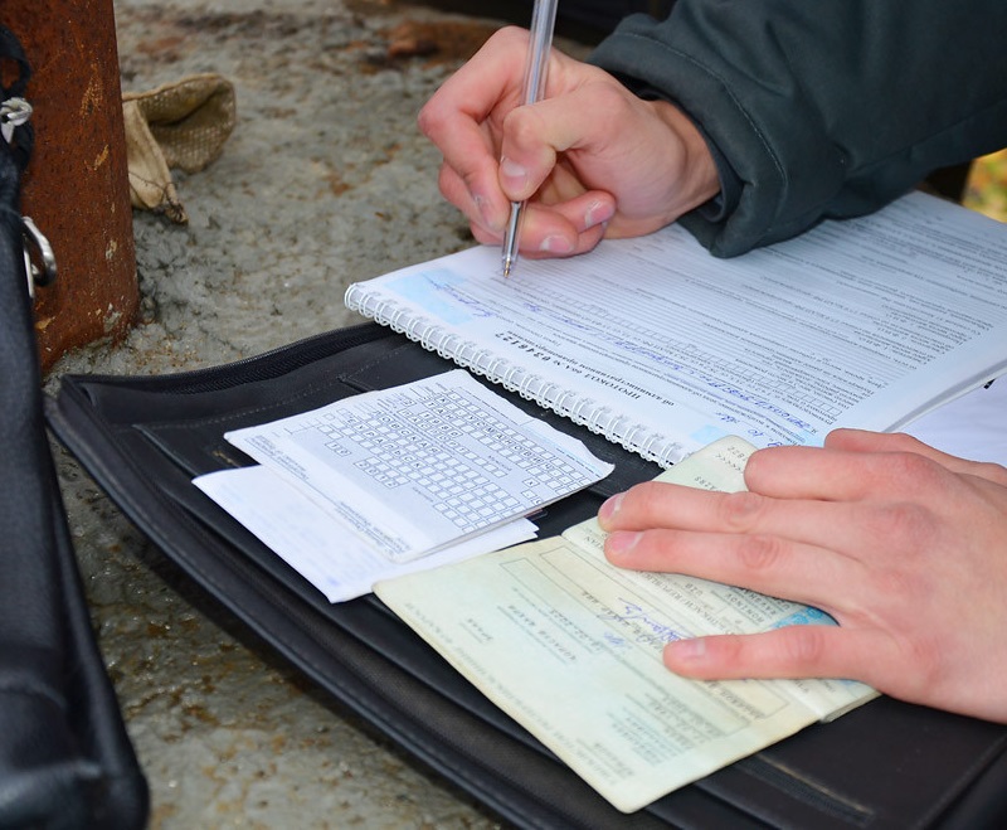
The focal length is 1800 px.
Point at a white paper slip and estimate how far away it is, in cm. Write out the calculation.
Position in the image: (424, 464)
Edges: (228, 437), (609, 467)
Apparent size = sqrt((609 - 228)**2 + (467 - 437)**2) = 382 px
Actual size ~ 12.1 cm
Depth = focal length * actual size / apparent size = 1800 * 12.1 / 382 = 57.0 cm
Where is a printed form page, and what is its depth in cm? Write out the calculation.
Position in the image: (613, 654)
Edges: (375, 586), (874, 695)
Apparent size = sqrt((874 - 375)**2 + (695 - 586)**2) = 511 px
Actual size ~ 14.2 cm
Depth = focal length * actual size / apparent size = 1800 * 14.2 / 511 = 50.0 cm
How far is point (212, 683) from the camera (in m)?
0.539
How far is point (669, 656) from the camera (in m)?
0.501
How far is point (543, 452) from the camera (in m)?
0.587
